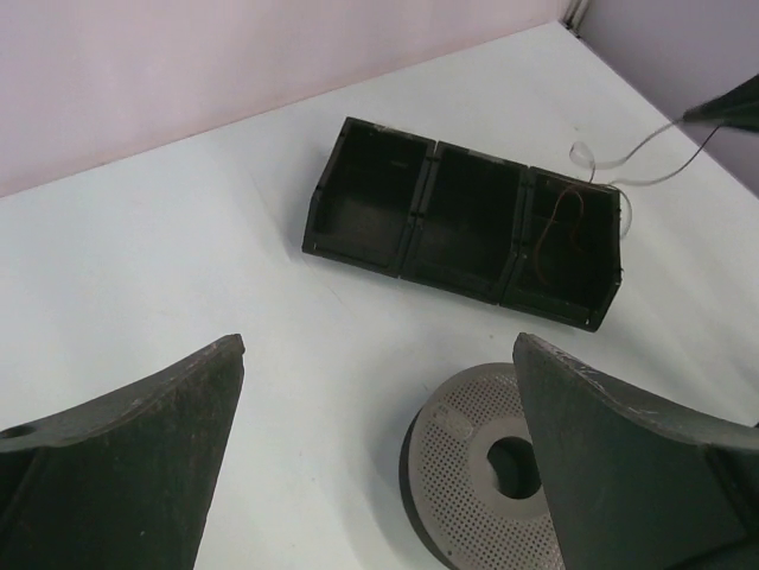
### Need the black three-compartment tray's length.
Approx. 0.359 metres.

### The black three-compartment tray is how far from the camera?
Approx. 0.629 metres.

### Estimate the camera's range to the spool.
Approx. 0.410 metres.

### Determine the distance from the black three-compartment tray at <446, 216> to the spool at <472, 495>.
Approx. 0.357 metres.

